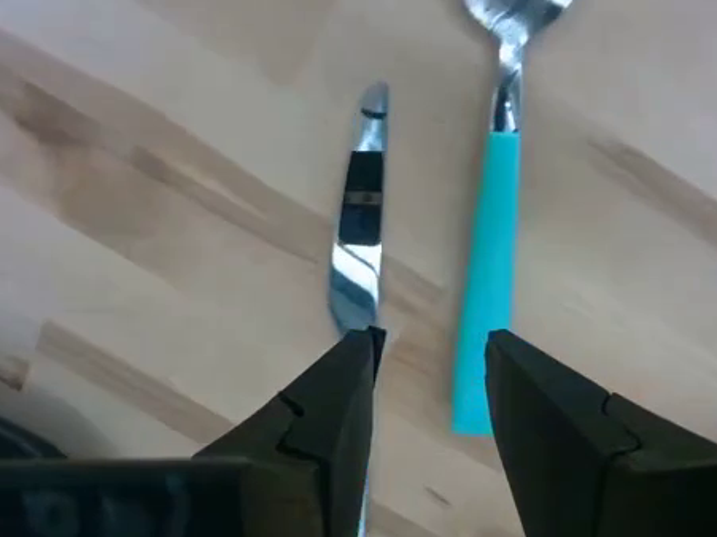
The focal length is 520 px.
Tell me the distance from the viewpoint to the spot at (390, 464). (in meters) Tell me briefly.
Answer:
Approximately 0.225 metres.
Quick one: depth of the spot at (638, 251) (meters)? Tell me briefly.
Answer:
It's 0.176 metres away.
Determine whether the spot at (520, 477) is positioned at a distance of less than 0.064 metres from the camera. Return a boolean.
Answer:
False
